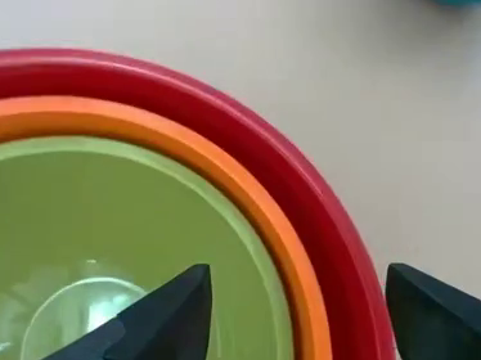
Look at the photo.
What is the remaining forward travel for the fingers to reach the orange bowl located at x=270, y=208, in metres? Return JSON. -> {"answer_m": 0.071}
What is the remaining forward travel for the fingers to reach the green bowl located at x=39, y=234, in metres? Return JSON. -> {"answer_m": 0.086}
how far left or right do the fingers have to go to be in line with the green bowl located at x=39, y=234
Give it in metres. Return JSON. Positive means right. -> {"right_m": -0.117}
